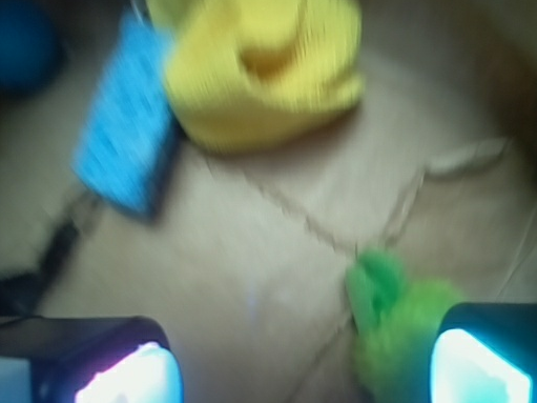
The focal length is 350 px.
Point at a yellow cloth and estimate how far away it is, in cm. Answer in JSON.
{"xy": [261, 71], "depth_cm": 11.0}
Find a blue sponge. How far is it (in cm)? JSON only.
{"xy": [131, 136], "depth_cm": 11.2}
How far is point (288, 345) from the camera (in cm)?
12.8
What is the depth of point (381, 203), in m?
0.14
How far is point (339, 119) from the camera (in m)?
0.14
